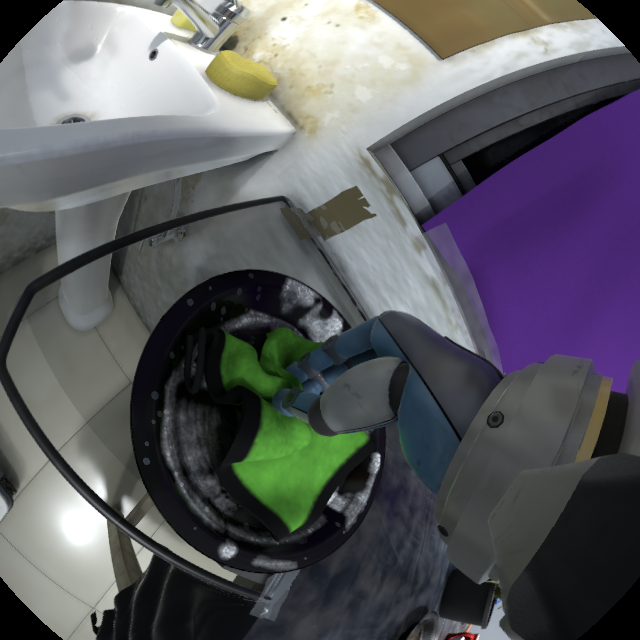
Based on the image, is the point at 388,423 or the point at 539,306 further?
the point at 539,306

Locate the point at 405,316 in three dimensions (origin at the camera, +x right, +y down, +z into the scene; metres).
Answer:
(0.038, -0.002, 0.106)

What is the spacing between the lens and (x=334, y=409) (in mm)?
88

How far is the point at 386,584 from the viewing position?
0.17m

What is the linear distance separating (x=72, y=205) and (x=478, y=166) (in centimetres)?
45.0

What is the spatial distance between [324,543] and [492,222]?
1.194ft

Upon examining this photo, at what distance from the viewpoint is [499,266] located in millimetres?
242

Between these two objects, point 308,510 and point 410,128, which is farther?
point 410,128

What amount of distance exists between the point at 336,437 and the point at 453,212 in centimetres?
27.3

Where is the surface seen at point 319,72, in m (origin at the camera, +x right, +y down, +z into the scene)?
(-0.001, -0.313, 0.201)

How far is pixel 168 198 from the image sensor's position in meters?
0.40

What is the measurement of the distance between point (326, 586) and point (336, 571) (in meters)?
0.02

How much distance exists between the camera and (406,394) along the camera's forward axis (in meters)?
0.07

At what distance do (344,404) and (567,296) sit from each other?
35.8 cm

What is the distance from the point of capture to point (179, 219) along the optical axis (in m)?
0.17

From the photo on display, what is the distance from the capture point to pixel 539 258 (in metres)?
0.21

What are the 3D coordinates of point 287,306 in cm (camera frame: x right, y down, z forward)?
(-2.8, -1.2, 21.3)

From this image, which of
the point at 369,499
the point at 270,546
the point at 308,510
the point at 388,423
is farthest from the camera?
the point at 369,499

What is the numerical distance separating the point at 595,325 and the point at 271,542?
462mm

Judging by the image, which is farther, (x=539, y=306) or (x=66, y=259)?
(x=66, y=259)

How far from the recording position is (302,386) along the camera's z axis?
0.16 m

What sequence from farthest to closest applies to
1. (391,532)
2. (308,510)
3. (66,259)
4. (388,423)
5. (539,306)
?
(66,259), (539,306), (391,532), (308,510), (388,423)

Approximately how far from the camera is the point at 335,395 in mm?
88
